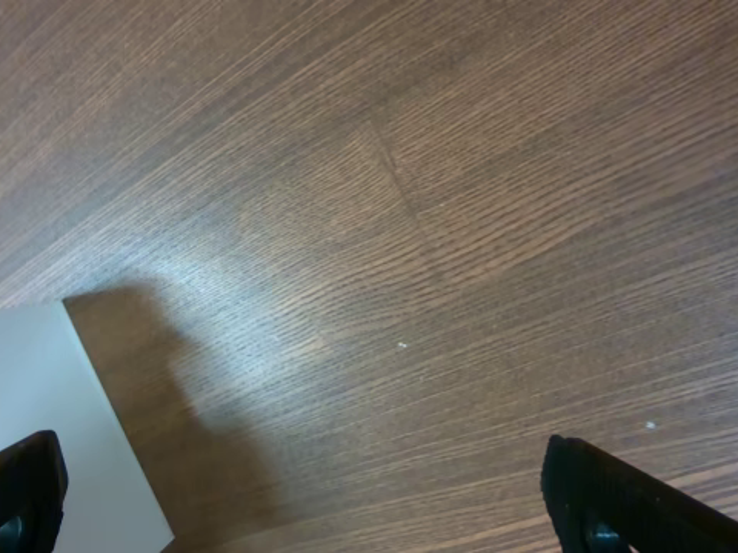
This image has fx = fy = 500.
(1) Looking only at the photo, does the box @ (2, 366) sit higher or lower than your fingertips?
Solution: Higher.
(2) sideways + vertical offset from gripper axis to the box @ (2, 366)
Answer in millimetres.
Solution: Left: 187 mm and down: 100 mm.
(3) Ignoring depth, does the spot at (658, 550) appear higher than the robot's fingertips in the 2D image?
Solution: No.
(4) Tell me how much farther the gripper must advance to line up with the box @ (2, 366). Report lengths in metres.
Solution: 0.171 m.
